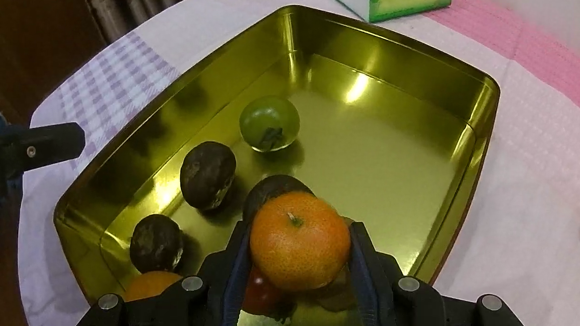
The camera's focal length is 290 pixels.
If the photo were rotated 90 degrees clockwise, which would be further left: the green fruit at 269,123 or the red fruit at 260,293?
The red fruit.
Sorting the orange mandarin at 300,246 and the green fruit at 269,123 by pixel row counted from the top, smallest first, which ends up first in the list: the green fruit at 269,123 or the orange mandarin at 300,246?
The green fruit.
